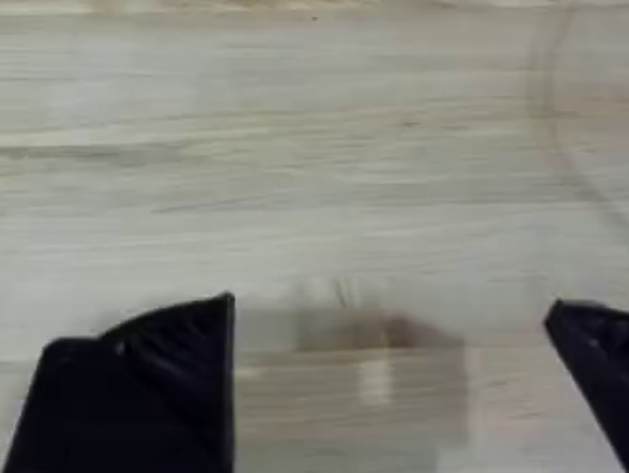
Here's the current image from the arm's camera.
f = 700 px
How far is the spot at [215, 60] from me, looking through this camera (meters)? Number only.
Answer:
0.469
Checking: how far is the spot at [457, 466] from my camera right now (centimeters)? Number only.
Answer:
43.3
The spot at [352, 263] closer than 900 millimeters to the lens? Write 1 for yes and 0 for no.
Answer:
1
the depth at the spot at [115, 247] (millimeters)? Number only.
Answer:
434
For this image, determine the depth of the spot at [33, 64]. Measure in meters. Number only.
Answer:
0.453
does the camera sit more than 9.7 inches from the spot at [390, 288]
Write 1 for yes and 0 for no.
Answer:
1
